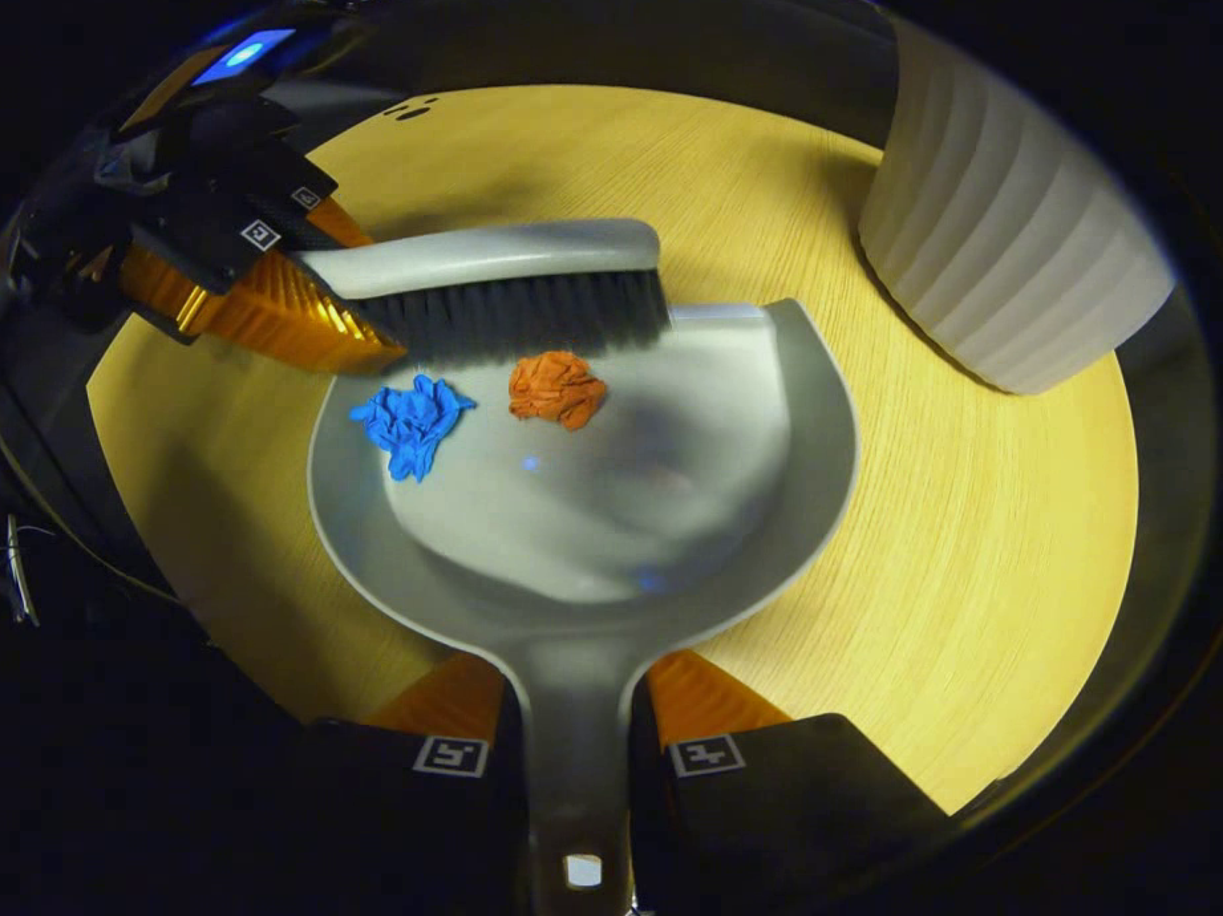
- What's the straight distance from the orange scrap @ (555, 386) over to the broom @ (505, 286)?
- 48 mm
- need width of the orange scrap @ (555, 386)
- 38 mm
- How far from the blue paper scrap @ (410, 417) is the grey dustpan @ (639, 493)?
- 97 mm
